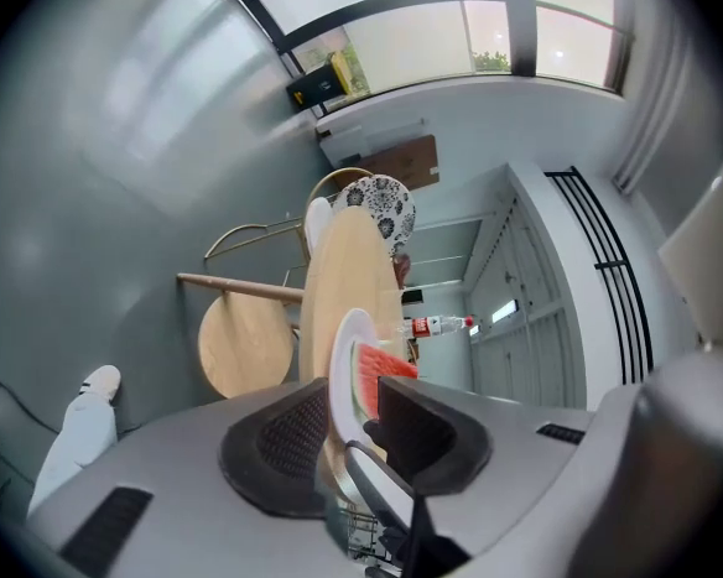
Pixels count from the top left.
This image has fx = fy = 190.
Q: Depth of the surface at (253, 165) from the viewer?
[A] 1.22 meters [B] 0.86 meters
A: B
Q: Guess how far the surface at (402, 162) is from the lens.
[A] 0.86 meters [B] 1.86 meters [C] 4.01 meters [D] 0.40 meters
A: B
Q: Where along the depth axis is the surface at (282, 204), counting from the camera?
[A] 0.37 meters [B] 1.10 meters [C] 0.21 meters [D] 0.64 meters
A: B
